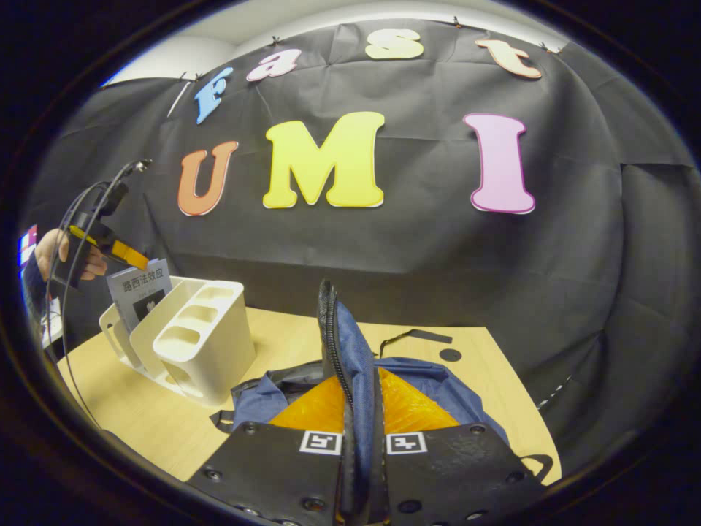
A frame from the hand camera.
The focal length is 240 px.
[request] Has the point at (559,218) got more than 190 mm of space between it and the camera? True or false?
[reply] true
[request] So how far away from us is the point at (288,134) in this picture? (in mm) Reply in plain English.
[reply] About 574 mm.
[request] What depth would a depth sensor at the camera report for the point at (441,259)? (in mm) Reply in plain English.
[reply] The point at (441,259) sits about 528 mm away.
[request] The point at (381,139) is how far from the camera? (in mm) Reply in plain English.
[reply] Around 512 mm.
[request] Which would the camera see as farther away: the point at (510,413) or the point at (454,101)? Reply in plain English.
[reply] The point at (454,101), I'd say.
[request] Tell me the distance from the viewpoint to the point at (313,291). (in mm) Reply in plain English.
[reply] Roughly 645 mm.
